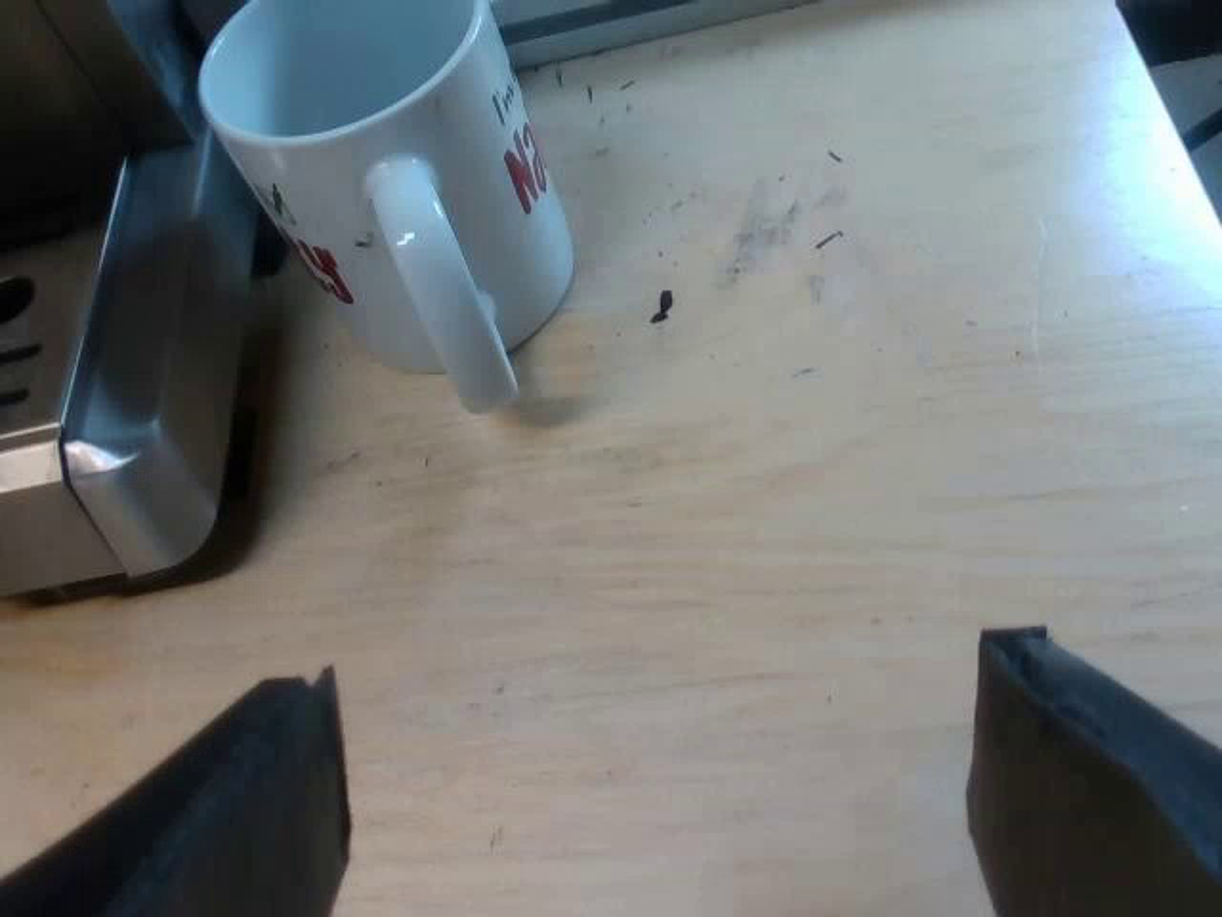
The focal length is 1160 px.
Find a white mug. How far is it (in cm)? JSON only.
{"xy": [413, 224], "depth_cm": 28.6}
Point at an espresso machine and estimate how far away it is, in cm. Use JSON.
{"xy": [128, 218], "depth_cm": 35.3}
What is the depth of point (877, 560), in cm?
29.7
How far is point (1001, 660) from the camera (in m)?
0.103
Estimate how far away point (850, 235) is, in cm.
35.8
